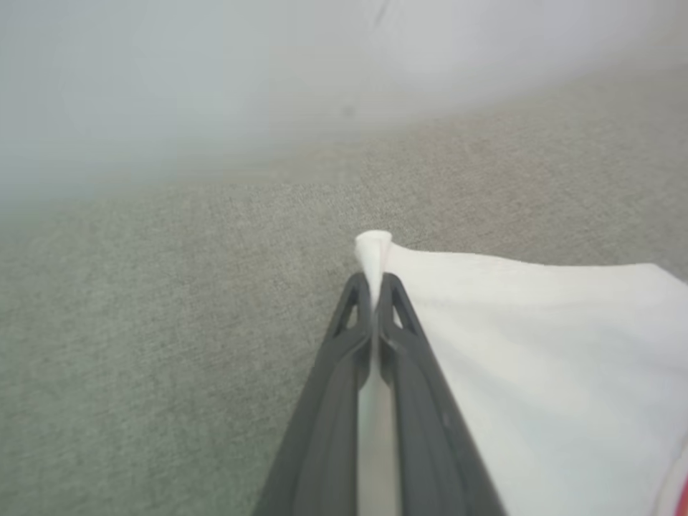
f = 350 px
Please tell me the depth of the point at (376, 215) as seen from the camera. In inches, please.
6.1 inches.

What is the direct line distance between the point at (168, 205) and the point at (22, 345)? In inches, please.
2.9 inches.

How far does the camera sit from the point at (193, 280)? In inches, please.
4.9 inches.

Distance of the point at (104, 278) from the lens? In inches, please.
4.9 inches.

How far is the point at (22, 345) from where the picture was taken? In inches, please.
4.2 inches.

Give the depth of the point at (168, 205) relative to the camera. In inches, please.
6.1 inches.

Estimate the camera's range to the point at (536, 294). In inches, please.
5.5 inches.

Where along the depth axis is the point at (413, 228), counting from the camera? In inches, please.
5.9 inches.

